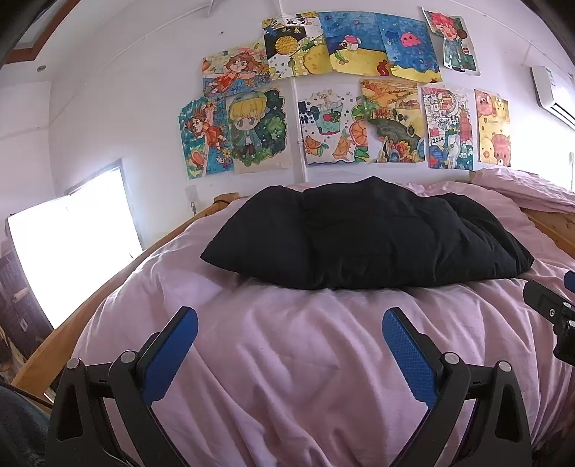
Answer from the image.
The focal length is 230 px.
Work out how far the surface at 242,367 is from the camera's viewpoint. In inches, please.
Approximately 6.3 inches
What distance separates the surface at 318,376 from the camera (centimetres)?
Approximately 15.4 centimetres
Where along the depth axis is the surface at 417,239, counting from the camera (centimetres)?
Approximately 24.6 centimetres
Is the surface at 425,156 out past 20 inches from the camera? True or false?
True
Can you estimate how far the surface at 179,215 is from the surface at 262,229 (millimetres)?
Approximately 912 millimetres
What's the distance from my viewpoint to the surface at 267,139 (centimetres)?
Approximately 85.9 centimetres
